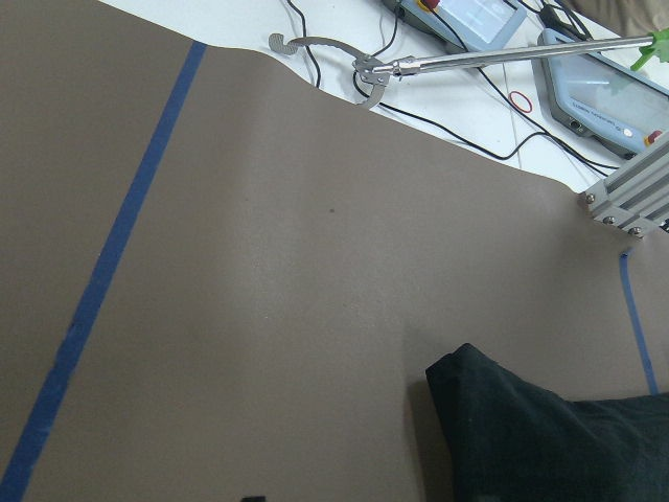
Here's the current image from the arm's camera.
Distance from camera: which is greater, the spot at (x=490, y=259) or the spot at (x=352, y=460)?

That would be the spot at (x=490, y=259).

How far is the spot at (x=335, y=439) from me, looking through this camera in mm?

Roughly 259 millimetres from the viewpoint.

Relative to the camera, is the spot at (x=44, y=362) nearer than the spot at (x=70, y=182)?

yes

